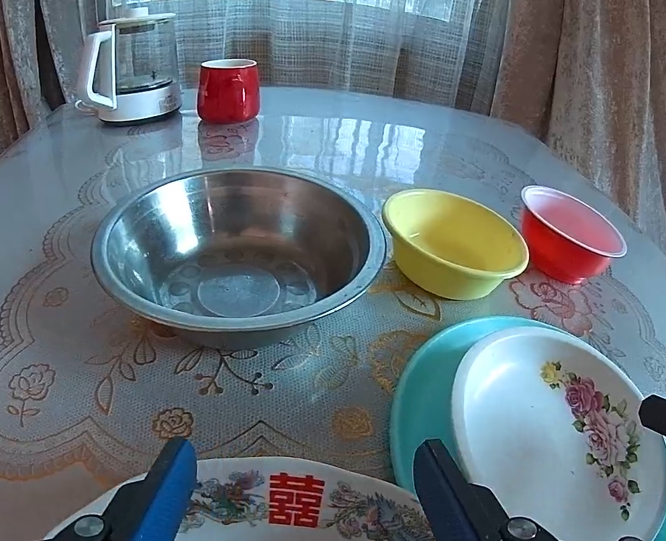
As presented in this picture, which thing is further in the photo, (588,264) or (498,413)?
(588,264)

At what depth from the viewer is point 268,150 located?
0.487 m

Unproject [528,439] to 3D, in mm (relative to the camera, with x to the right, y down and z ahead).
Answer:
(111, 90, 197)

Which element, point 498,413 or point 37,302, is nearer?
point 498,413

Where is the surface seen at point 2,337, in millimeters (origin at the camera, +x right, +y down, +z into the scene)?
(-224, 37, 211)

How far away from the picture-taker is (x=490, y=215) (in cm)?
33.8

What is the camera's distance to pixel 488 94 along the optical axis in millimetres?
996

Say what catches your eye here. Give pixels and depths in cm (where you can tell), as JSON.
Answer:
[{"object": "steel bowl", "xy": [240, 256], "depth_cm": 30.2}, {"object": "red mug", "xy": [228, 91], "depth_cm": 51.4}, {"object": "red bowl", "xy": [569, 235]}, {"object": "yellow bowl", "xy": [448, 249]}, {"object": "glass kettle", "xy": [133, 68]}]

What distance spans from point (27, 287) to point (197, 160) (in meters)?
0.248

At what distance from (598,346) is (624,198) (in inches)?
33.48

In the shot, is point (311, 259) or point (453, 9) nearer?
point (311, 259)

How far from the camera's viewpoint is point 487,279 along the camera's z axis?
0.269 metres

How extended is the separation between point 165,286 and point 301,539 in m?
0.193

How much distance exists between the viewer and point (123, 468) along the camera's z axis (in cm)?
16.3

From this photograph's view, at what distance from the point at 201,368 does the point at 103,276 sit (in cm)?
7.6

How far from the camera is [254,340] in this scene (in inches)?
8.51

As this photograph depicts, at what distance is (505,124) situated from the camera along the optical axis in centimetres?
82.7

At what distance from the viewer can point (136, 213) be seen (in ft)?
0.844
